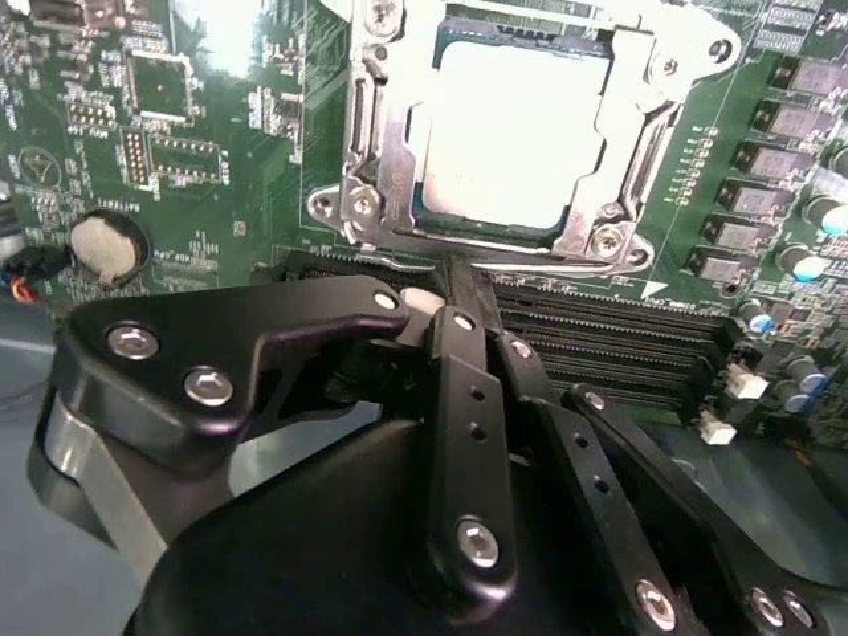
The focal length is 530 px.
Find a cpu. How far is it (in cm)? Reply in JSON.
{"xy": [510, 131], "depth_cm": 13.3}
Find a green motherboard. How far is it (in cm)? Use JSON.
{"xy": [200, 147], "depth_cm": 14.8}
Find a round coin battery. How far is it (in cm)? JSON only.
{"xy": [109, 248], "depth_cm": 16.0}
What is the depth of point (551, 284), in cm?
16.3
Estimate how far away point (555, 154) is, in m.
0.14
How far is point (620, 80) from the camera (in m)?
0.13
